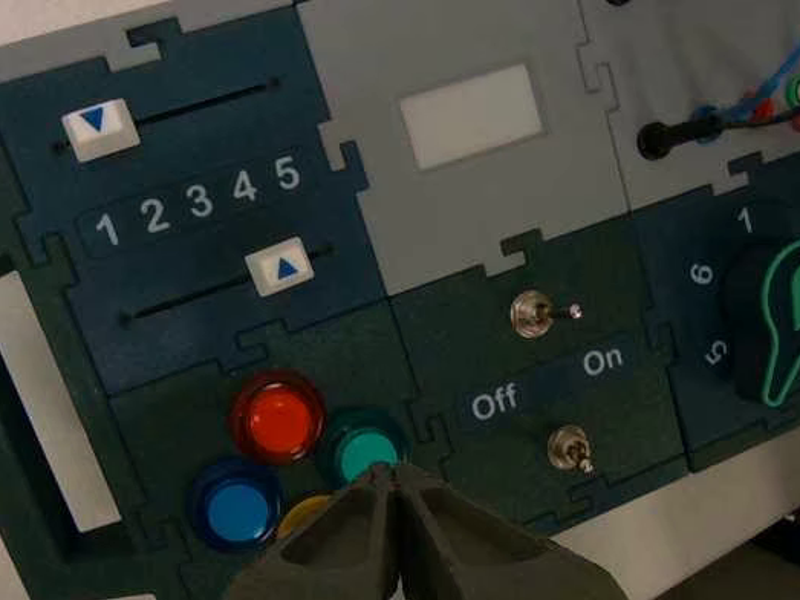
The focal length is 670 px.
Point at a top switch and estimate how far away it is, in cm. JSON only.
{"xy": [97, 126], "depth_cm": 20.1}
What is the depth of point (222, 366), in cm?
22.5
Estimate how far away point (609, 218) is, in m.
0.249
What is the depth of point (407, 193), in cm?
23.1
